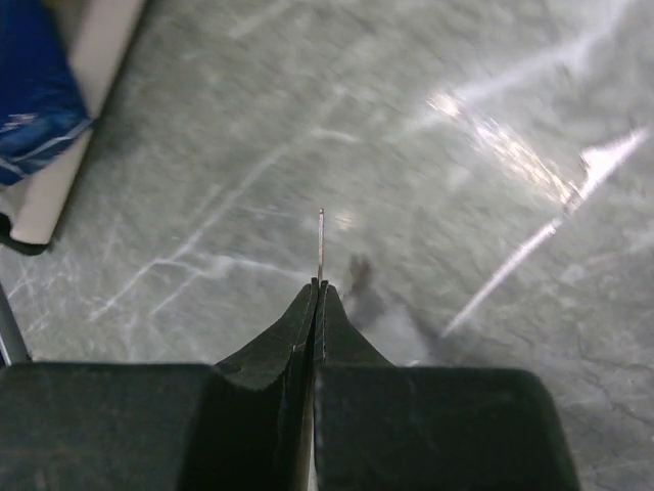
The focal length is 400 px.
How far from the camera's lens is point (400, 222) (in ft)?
0.563

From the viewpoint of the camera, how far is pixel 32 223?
1.083 ft

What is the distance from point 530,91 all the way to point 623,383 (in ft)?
0.339

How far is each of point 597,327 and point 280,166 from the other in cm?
15.4

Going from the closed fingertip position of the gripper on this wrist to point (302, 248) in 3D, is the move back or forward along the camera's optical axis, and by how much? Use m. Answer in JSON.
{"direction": "forward", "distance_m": 0.051}

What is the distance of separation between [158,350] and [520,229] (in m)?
0.237

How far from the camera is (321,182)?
0.194m

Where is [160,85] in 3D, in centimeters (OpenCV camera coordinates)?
(-11.5, -10.5, 26.4)

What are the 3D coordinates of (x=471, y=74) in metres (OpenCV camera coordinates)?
(0.053, -0.065, 0.154)

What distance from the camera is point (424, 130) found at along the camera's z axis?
16.5 cm

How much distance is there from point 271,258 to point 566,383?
5.59 inches

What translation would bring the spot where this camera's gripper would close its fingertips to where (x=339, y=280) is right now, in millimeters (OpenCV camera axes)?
(8, -1, 39)

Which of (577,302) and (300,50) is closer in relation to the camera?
(577,302)

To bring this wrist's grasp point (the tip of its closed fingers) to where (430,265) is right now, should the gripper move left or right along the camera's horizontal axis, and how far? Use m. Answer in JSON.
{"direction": "right", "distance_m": 0.045}

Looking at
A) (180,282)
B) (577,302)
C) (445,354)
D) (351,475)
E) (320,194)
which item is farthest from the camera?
(180,282)

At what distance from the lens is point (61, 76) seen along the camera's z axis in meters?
0.259

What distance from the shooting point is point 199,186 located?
0.244m

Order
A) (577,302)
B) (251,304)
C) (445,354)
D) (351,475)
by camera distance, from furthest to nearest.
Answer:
(251,304) > (445,354) > (577,302) > (351,475)

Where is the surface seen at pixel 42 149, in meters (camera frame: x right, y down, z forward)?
(-0.191, -0.061, 0.260)

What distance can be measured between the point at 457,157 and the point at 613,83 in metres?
0.054

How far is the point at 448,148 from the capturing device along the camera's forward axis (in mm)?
160

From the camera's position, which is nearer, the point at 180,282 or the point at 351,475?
the point at 351,475

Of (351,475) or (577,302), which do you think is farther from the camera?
(577,302)

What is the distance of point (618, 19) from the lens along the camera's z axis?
0.128 metres

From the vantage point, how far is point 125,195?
0.954ft

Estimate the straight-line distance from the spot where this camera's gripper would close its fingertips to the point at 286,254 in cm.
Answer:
6.2

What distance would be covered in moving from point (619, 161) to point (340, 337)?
10.9 centimetres
